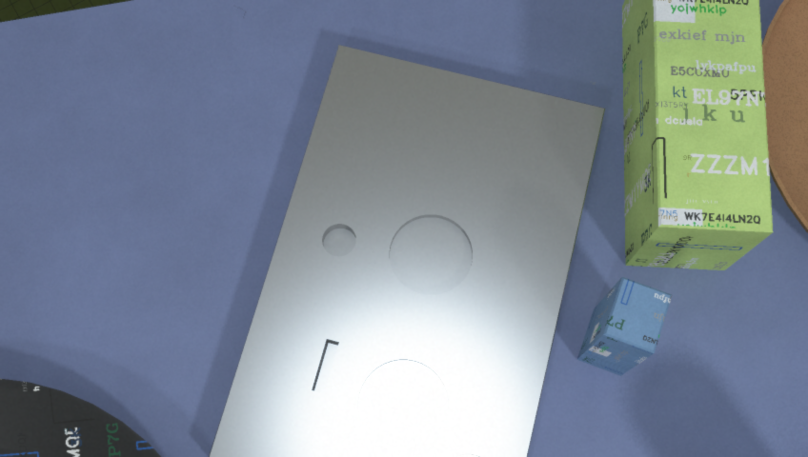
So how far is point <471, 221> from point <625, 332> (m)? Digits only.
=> 0.09
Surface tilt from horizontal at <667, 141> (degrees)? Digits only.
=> 0
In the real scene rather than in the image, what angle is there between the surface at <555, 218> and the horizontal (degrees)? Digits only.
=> 0
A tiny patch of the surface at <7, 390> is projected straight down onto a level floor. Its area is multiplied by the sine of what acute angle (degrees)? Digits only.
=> 64
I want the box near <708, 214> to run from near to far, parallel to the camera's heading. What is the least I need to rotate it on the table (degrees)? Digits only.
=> 4
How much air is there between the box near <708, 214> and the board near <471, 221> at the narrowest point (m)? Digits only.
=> 0.01
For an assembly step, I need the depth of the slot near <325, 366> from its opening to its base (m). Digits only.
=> 0.01
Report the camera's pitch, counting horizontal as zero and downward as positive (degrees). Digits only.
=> 73
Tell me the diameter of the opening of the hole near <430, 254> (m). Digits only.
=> 0.04
